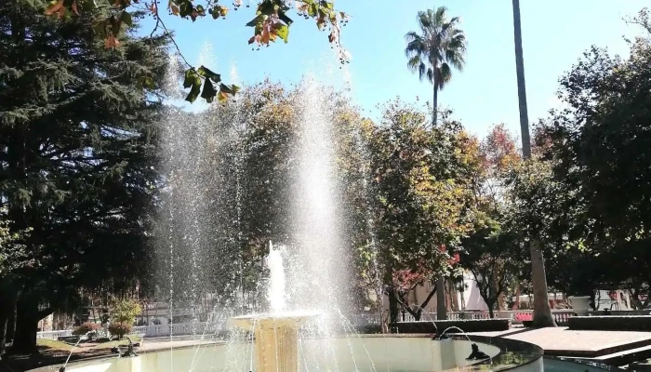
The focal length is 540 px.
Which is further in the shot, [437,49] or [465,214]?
[437,49]

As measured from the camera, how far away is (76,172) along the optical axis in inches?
781

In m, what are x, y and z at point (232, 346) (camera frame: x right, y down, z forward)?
(-2.21, 3.84, 12.95)

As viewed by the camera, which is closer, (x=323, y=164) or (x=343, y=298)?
(x=323, y=164)

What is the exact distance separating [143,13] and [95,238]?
877 cm

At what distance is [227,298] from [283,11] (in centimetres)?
2186

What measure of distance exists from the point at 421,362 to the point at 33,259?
42.7 feet

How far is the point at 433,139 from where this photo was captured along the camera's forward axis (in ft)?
74.0

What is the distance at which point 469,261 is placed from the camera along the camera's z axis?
99.0 feet

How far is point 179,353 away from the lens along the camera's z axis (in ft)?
35.9

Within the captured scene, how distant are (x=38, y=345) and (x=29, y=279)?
797 cm

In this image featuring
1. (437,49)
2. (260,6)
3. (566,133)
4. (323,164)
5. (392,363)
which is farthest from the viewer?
(437,49)

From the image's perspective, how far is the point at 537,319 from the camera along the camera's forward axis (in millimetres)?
19453

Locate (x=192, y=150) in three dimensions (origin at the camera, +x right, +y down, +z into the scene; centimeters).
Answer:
(-535, -144, 2183)

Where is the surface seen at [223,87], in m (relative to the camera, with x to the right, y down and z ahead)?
(-0.69, -0.66, 3.66)

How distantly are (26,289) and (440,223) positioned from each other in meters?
14.1

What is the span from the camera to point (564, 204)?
15195 millimetres

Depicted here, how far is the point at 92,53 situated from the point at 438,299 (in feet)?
60.4

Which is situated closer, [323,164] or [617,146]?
[617,146]

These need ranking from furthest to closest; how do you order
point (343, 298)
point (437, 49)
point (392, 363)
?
point (437, 49) → point (343, 298) → point (392, 363)

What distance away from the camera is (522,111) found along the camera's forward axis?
815 inches

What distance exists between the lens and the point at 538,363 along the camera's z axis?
6402 mm

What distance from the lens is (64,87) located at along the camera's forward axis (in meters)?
19.2
